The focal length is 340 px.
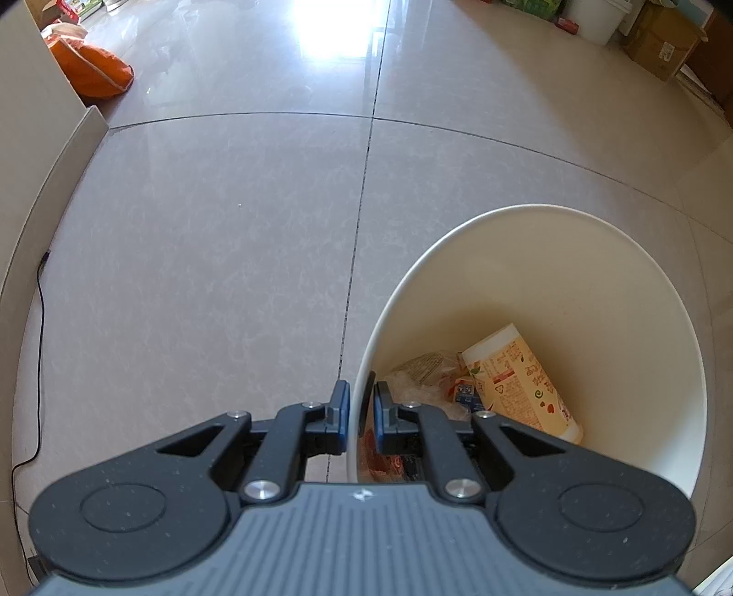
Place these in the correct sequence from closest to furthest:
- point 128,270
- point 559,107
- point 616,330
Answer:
point 616,330
point 128,270
point 559,107

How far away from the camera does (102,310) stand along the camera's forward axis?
15.55 inches

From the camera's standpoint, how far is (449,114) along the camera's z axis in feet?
1.795

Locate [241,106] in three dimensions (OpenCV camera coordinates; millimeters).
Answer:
(-230, -376, 525)

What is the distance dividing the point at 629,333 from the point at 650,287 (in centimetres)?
4.0

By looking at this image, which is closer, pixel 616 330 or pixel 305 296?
pixel 616 330

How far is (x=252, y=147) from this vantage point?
49.3 cm

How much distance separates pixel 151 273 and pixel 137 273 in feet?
0.088

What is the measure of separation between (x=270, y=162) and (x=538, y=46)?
90.4 centimetres

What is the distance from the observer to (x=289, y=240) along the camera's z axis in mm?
444

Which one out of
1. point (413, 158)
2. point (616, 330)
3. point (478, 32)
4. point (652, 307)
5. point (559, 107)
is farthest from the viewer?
point (478, 32)

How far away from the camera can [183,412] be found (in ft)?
1.203

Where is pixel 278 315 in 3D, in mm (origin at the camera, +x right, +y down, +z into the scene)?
(-107, 7, 412)

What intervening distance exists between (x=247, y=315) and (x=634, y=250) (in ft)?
1.317

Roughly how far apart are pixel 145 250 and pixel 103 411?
9.55 inches

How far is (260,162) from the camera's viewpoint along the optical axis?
483 mm

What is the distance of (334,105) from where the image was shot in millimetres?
533

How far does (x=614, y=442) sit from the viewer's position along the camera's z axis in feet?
0.627

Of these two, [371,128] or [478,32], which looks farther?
[478,32]

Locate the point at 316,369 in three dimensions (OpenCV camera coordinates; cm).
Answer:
(-5.8, 7.0, 39.5)

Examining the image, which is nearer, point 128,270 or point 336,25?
point 128,270

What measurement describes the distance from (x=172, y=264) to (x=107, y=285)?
0.121m

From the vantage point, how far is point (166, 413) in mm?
364
